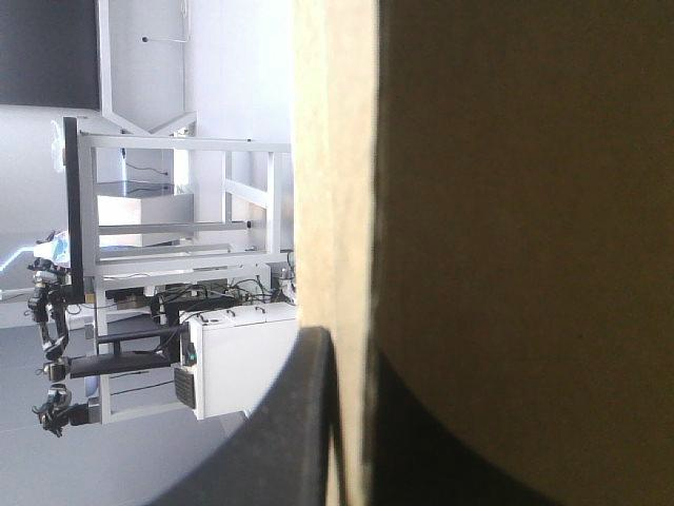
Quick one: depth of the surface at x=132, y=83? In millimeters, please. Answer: 3529 mm from the camera.
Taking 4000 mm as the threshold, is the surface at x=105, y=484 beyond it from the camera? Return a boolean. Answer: False
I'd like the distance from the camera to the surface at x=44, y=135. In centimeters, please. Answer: Looks like 337.5 cm.
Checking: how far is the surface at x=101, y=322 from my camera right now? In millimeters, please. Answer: Somewhere near 2345 mm.
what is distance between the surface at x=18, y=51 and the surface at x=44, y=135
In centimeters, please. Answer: Around 51.7 cm.
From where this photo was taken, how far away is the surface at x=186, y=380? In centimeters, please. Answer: Roughly 239.9 cm from the viewpoint.
